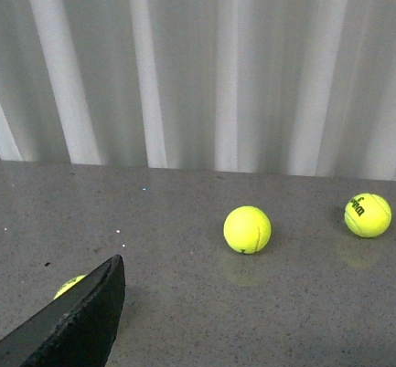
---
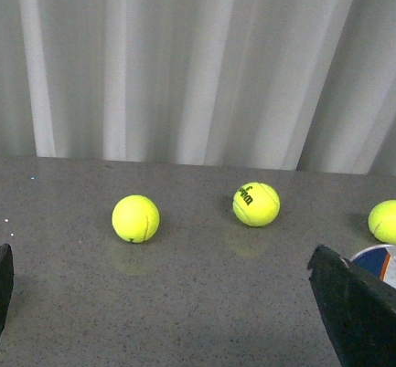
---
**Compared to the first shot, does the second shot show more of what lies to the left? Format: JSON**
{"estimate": "no"}

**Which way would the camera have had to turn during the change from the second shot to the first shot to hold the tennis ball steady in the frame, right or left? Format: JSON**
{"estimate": "right"}

